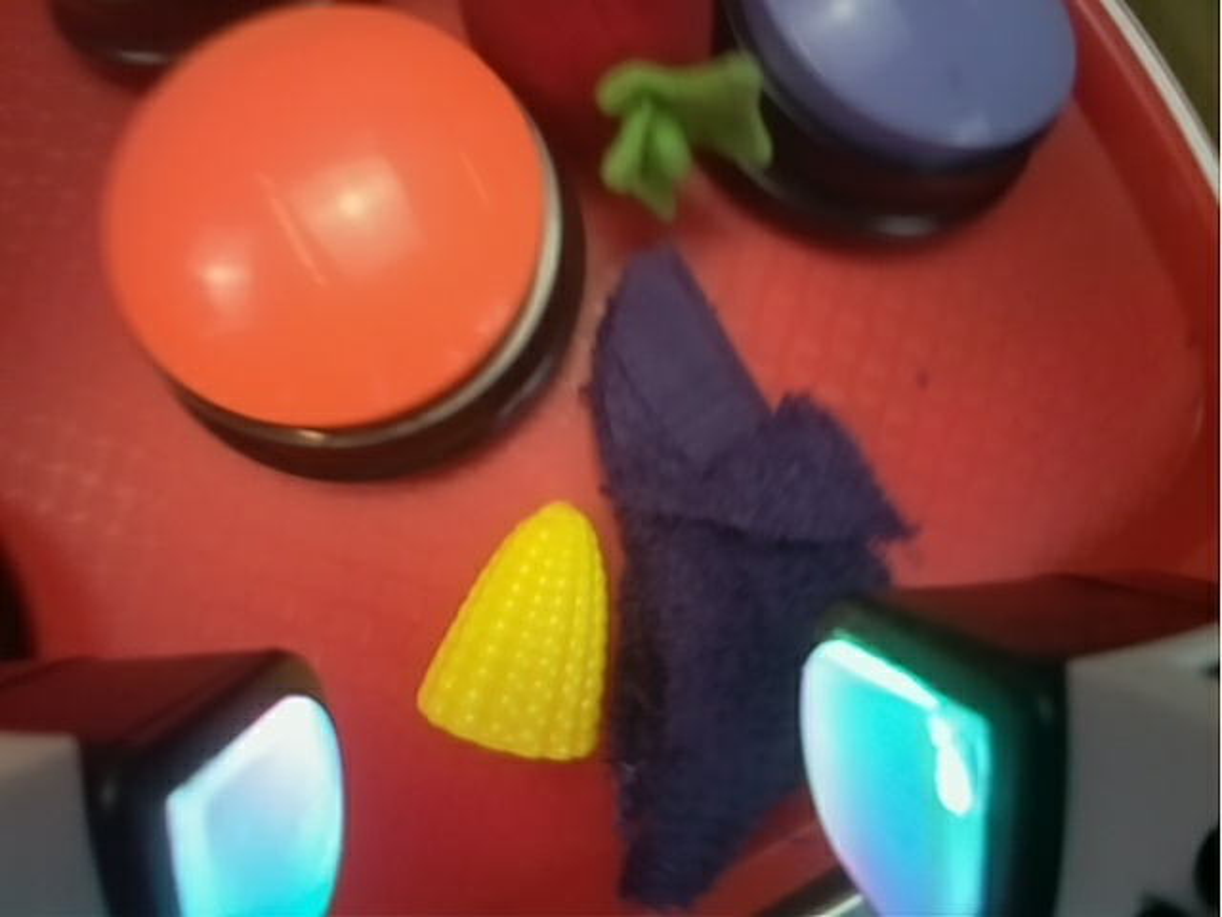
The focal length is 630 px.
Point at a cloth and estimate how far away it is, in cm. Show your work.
Position in the image: (736, 554)
Edge pixels: (622, 582), (887, 565)
Size in the image = √((887 − 622)² + (582 − 565)²) = 266 px
Actual size ≈ 5.2 cm
Depth = focal length × actual size ÷ size in the image = 630 × 5.2 ÷ 266 = 12.3 cm
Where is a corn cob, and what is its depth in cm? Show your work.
Position in the image: (522, 637)
Edge pixels: (491, 749), (596, 539)
Size in the image = √((596 − 491)² + (749 − 539)²) = 235 px
Actual size ≈ 3.9 cm
Depth = focal length × actual size ÷ size in the image = 630 × 3.9 ÷ 235 = 10.5 cm
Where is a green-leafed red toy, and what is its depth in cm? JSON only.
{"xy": [678, 115], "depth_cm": 10.4}
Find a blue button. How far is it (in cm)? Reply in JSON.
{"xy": [898, 77], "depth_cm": 10.6}
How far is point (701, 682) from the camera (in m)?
0.12
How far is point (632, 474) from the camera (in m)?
0.12
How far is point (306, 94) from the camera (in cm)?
9.8
